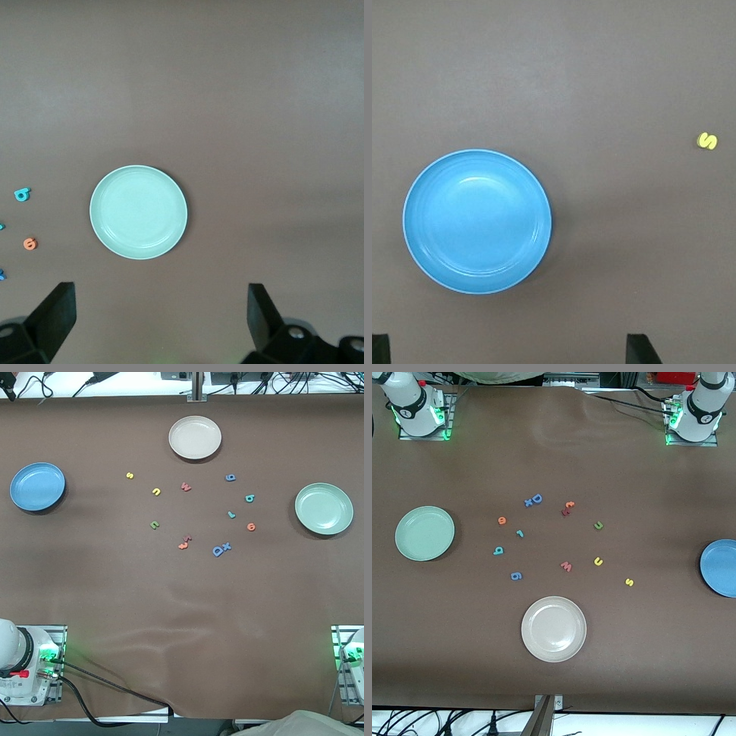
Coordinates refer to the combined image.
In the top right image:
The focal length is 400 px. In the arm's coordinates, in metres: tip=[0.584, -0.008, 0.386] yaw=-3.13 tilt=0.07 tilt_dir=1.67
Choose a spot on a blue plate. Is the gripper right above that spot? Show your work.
Blue plate: pixel (477, 219)
Where the gripper would land: (525, 193)
Gap right in the image: about -0.066 m
Gap up in the image: about -0.035 m
Image right, in the arm's axes = (cos(yaw), sin(yaw)) = (cos(-3.13), sin(-3.13)) = (-1.000, -0.012)
Image up, in the arm's axes = (-sin(yaw), cos(yaw)) = (0.012, -1.000)
Move = gap right * image right + gap up * image up = -0.066 * (-1.000, -0.012) + (-0.035) * (0.012, -1.000) = (0.066, 0.036) m
Goal = tip + move = (0.584, -0.008) + (0.066, 0.036) = (0.650, 0.028) m
Length of the move = sqrt(0.066^2 + 0.036^2) = 0.075 m
Lined up (within 0.02 m)? 0.075 >= 0.02, so no
